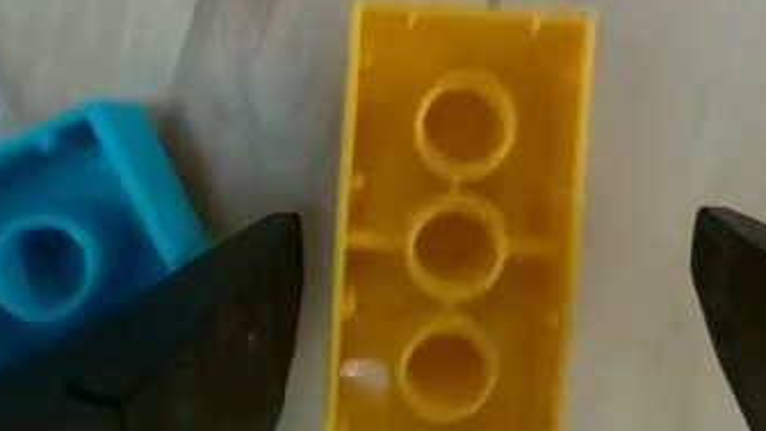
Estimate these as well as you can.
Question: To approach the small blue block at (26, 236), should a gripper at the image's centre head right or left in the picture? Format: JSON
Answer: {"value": "left"}

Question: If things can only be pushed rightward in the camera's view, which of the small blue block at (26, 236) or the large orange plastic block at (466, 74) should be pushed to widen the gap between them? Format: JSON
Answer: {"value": "the large orange plastic block"}

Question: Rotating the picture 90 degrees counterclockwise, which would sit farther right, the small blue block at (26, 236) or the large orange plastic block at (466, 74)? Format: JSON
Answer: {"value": "the small blue block"}

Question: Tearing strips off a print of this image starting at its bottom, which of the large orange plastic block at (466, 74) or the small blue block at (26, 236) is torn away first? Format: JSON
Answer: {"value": "the small blue block"}

